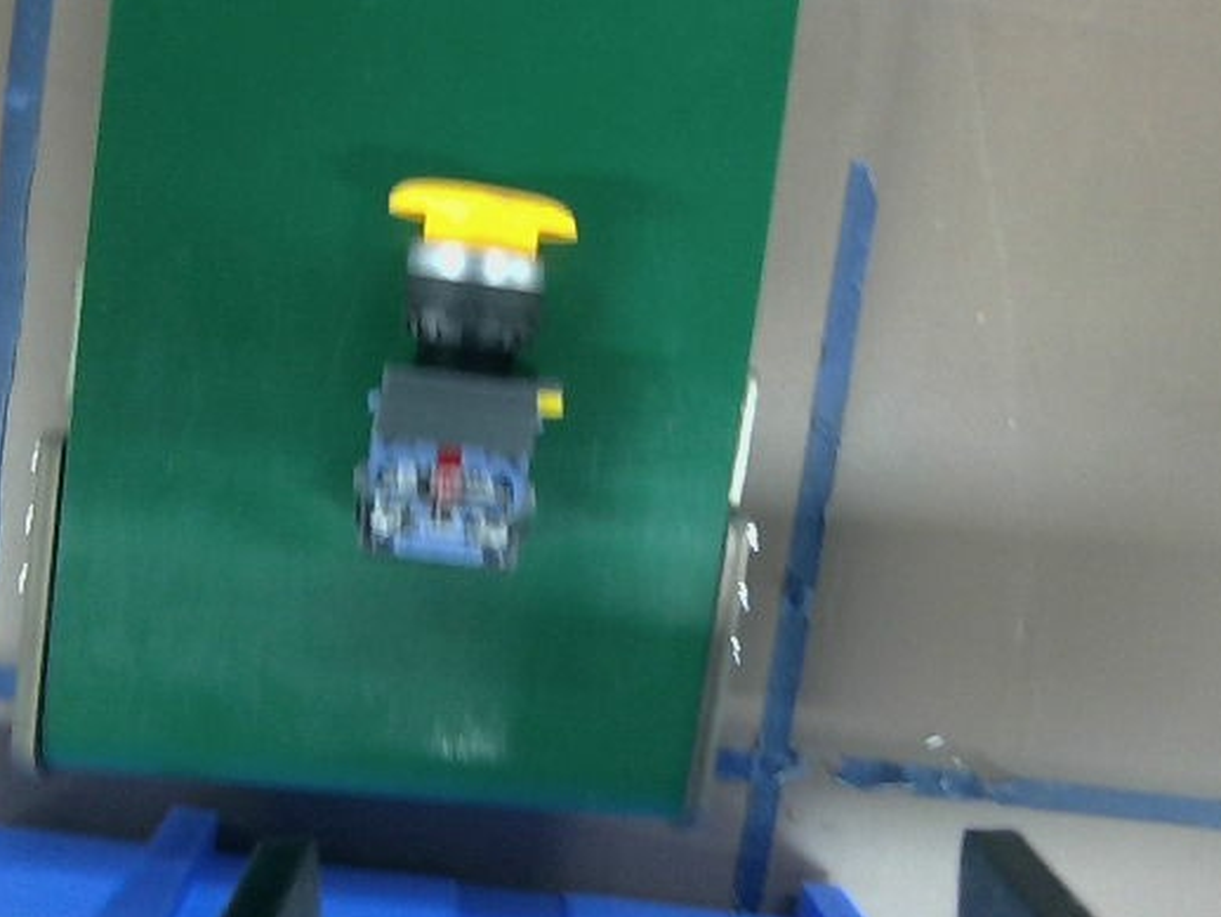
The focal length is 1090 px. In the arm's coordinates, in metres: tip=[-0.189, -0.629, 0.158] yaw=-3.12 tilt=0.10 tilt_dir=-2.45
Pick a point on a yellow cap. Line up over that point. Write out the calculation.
Yellow cap: at (458, 210)
Going straight down, the gripper lands at: (572, 700)
Gap right in the image ≈ -0.024 m
Gap up in the image ≈ 0.110 m
Image right, in the arm's axes = (cos(yaw), sin(yaw)) = (cos(-3.12), sin(-3.12)) = (-1.000, -0.022)
Image up, in the arm's axes = (-sin(yaw), cos(yaw)) = (0.022, -1.000)
Move = gap right · image right + gap up · image up = -0.024 · (-1.000, -0.022) + 0.110 · (0.022, -1.000) = (0.026, -0.109) m
Target = tip + move = (-0.189, -0.629) + (0.026, -0.109) = (-0.163, -0.738) m
Length of the move = √(0.026² + (-0.109)²) = 0.112 m
Lined up already (within 0.02 m)? 0.112 ≥ 0.02, so no
